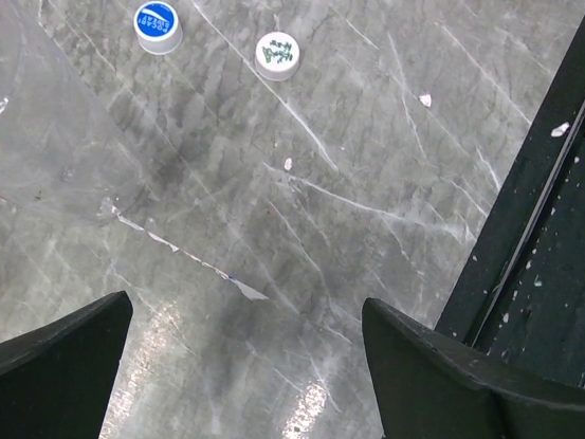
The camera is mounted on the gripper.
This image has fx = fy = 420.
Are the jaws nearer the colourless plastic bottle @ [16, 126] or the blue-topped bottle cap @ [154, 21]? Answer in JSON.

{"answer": "colourless plastic bottle"}

